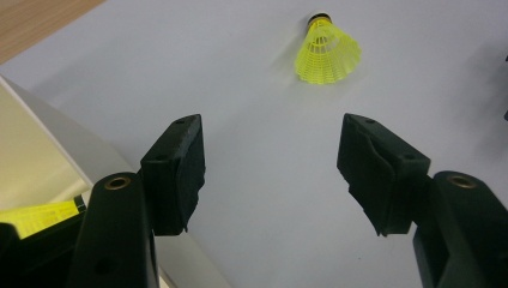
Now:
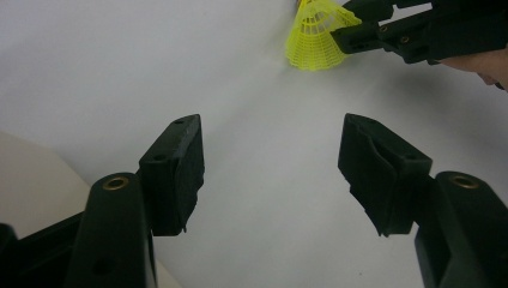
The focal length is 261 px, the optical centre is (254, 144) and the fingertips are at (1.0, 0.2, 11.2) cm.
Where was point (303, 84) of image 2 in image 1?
[311, 96]
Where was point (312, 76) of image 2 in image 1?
[319, 89]
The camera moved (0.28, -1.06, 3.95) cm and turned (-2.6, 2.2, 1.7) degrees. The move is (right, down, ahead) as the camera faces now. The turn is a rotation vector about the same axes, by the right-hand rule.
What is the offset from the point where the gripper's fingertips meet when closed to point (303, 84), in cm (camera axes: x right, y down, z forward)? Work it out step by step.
Match in image 1: (311, 96)
Lens distortion: small
Without the rotation = (311, 96) rotated by (2.6, -2.2, -1.7) degrees = (299, 83)
Shift in x = 299 − 303 = -4 px, too small to triangulate
Estimated depth ≈ 24.6 cm
Right of the camera = (x − centre x) × depth / focal length = (303 − 254) × 24.6 / 261 = 4.6 cm
Down from the camera = (y − centre y) × depth / focal length = (84 − 144) × 24.6 / 261 = -5.7 cm
Offset = (right, down, depth) − fingertips = (4.6, -5.7, 24.6) − (1.0, 0.2, 11.2) = (3.6, -5.9, 13.4) cm
Between the fingers? no
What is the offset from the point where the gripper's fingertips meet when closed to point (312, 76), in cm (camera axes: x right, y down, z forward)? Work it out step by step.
Match in image 1: (319, 89)
Lens distortion: small
Without the rotation = (319, 89) rotated by (2.6, -2.2, -1.7) degrees = (307, 75)
Shift in x = 307 − 312 = -5 px, too small to triangulate
Estimated depth ≈ 24.9 cm
Right of the camera = (x − centre x) × depth / focal length = (312 − 254) × 24.9 / 261 = 5.5 cm
Down from the camera = (y − centre y) × depth / focal length = (76 − 144) × 24.9 / 261 = -6.5 cm
Offset = (right, down, depth) − fingertips = (5.5, -6.5, 24.9) − (1.0, 0.2, 11.2) = (4.5, -6.7, 13.7) cm
Between the fingers? no
